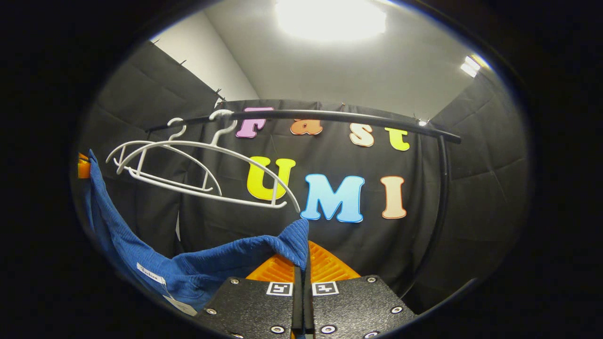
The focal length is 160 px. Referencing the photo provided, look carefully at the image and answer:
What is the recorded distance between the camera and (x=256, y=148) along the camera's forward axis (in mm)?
976

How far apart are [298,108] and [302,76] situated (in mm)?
1438

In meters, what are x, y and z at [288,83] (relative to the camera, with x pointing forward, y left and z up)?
(2.110, 0.243, 1.698)

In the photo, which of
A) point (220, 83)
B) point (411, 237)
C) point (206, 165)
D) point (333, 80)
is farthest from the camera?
point (333, 80)

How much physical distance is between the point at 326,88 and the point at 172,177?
2.45 meters

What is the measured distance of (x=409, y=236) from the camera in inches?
26.43

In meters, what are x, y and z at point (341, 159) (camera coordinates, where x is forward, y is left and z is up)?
(0.892, -0.238, 0.090)

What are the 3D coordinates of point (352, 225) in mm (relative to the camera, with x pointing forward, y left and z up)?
(744, -269, -326)

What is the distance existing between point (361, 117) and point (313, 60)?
2176mm

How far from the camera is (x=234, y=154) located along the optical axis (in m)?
0.25

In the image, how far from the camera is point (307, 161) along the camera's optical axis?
0.92 metres

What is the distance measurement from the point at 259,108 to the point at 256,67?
1.58m

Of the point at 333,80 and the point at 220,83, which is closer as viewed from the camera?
the point at 220,83

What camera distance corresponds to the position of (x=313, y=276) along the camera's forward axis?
7.7 cm

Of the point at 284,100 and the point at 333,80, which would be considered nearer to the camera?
the point at 284,100

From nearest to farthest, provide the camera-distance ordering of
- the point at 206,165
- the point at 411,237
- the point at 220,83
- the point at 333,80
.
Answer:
the point at 411,237 → the point at 206,165 → the point at 220,83 → the point at 333,80

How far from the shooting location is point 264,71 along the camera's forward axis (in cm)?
188.2

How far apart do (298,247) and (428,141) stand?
1139 mm

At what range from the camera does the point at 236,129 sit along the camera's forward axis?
1034 mm

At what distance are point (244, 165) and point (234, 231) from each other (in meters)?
0.48

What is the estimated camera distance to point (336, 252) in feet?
2.29

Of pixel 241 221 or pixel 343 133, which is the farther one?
pixel 343 133

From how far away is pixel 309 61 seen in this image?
159.1cm
